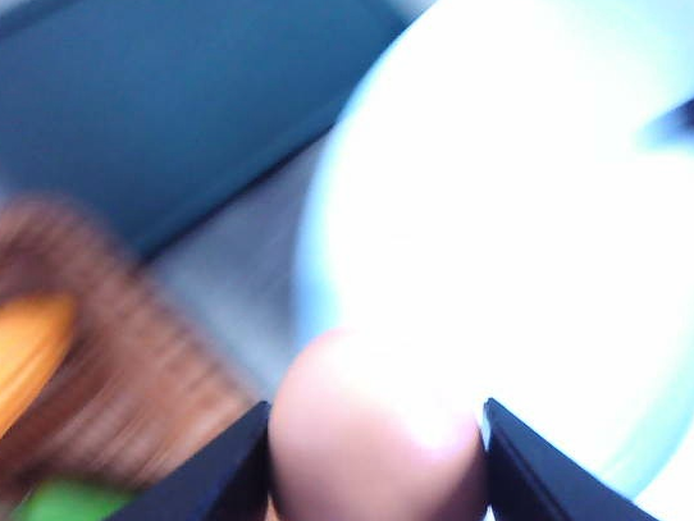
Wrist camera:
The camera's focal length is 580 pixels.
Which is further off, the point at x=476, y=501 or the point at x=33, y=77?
the point at x=33, y=77
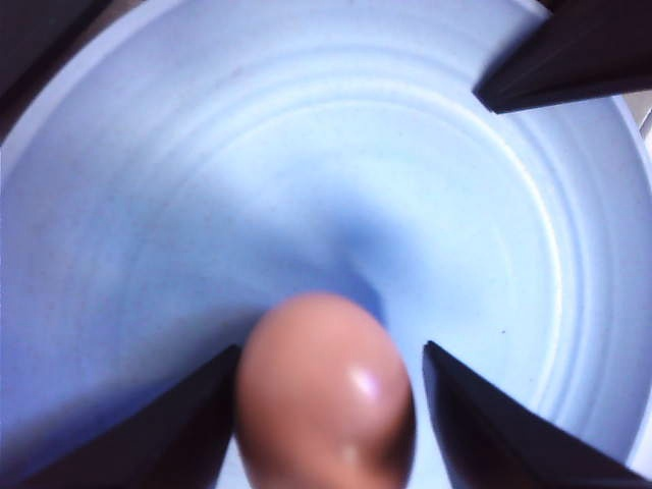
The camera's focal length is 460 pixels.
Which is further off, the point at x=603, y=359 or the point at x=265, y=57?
the point at x=603, y=359
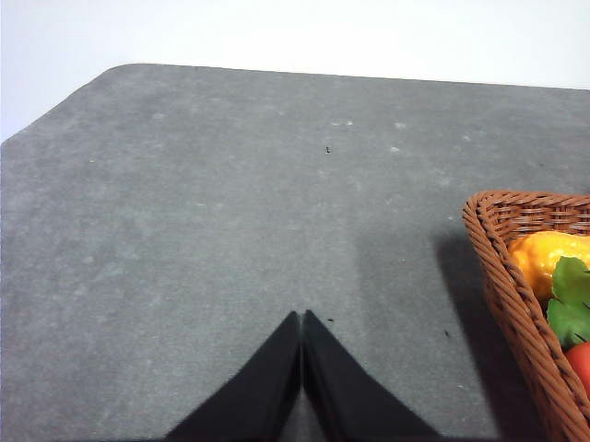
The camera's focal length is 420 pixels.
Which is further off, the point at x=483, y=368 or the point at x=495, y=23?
the point at x=495, y=23
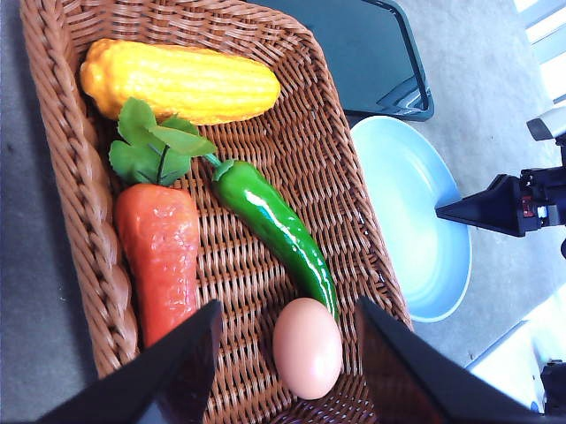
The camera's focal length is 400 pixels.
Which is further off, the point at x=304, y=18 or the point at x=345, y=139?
the point at x=304, y=18
